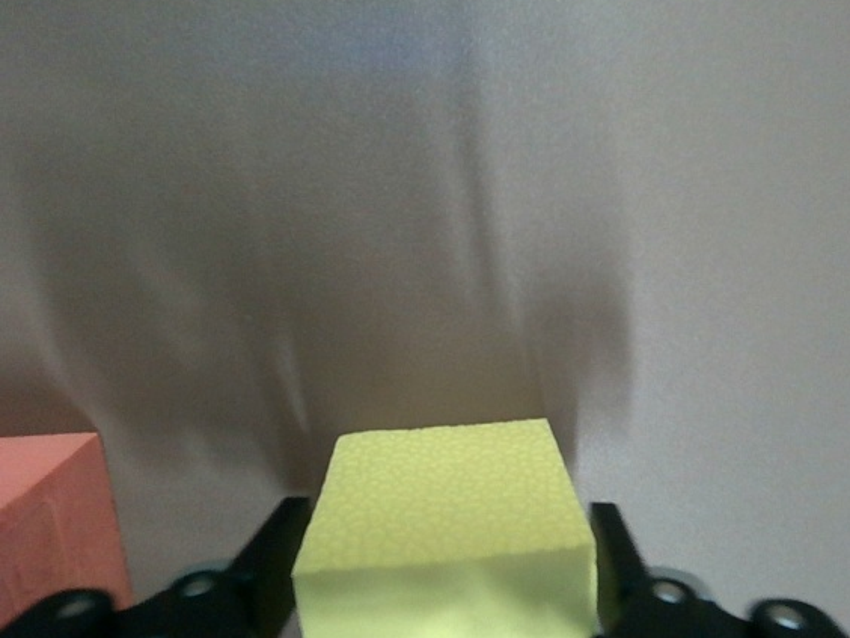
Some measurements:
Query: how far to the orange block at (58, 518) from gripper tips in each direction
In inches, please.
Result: 3.7 inches to the left, 0.6 inches up and 0.9 inches back
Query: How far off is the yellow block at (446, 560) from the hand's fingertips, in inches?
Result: 2.2 inches
